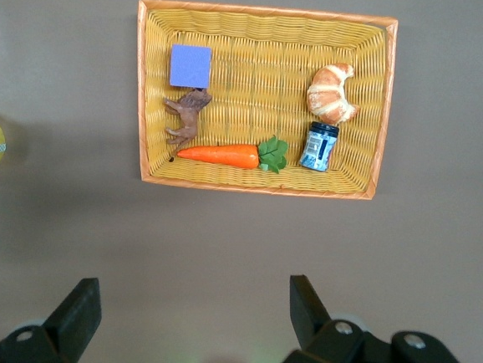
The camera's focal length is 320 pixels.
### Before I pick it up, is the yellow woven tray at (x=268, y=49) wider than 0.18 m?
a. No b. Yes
b.

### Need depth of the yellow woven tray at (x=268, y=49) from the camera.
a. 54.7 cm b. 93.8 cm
a.

